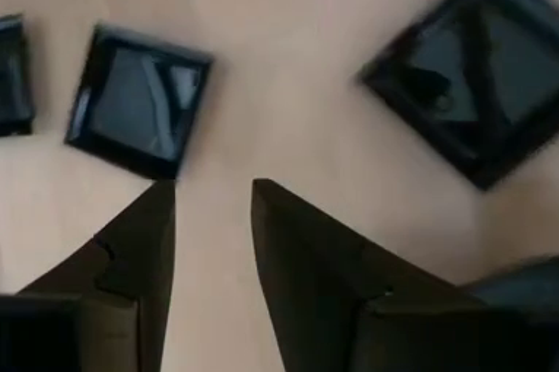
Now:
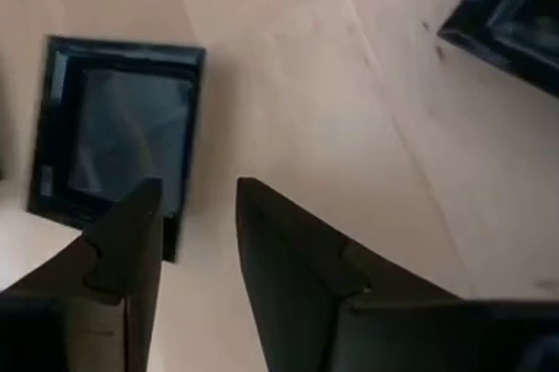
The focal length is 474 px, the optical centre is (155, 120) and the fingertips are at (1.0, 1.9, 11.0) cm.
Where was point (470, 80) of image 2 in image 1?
[371, 110]
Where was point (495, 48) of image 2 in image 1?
[389, 94]
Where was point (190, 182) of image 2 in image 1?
[190, 139]
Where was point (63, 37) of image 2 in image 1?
[106, 24]
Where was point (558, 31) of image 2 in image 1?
[423, 92]
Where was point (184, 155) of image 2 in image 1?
[191, 122]
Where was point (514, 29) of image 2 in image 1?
[401, 86]
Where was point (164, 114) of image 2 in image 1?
[179, 88]
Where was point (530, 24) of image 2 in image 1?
[410, 84]
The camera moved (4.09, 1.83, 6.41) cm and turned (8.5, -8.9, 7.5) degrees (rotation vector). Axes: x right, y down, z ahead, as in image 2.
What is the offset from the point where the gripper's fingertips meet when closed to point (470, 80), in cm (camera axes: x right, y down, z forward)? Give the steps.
Match in image 1: (371, 110)
Lens distortion: small
With the camera's turn undone = (371, 110) rotated by (-8.5, 8.9, -7.5) degrees = (470, 147)
Shift in y = 147 - 80 = 67 px
Pixels from centre = 147 - 120 = 27 px
Depth = (focal length * move down - pixels from centre * move ahead) / shift = (474 * 1.83 - 27 * 6.41) / 67 = (867.42 - 173.07) / 67 = 694.35 / 67 = 10.4 cm
Right of the camera = (x - centre x) * depth / focal length = (470 - 155) * 10.4 / 474 = 6.9 cm
Down from the camera = (y - centre y) * depth / focal length = (80 - 120) * 10.4 / 474 = -0.9 cm
Offset = (right, down, depth) - fingertips = (6.9, -0.9, 10.4) - (1.0, 1.9, 11.0) = (5.9, -2.8, -0.6) cm
If I closed now, would that point be between the fingertips? no
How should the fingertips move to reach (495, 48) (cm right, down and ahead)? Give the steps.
Match in image 1: (389, 94)
Lens distortion: small
With the camera's turn undone = (389, 94) rotated by (-8.5, 8.9, -7.5) degrees = (487, 127)
Shift in y = 127 - 48 = 79 px
Pixels from centre = 127 - 120 = 7 px
Depth = (focal length * move down - pixels from centre * move ahead) / shift = (474 * 1.83 - 7 * 6.41) / 79 = (867.42 - 44.87) / 79 = 822.55 / 79 = 10.4 cm
Right of the camera = (x - centre x) * depth / focal length = (495 - 155) * 10.4 / 474 = 7.5 cm
Down from the camera = (y - centre y) * depth / focal length = (48 - 120) * 10.4 / 474 = -1.6 cm
Offset = (right, down, depth) - fingertips = (7.5, -1.6, 10.4) - (1.0, 1.9, 11.0) = (6.5, -3.5, -0.6) cm
If I closed now, would that point be between the fingertips? no
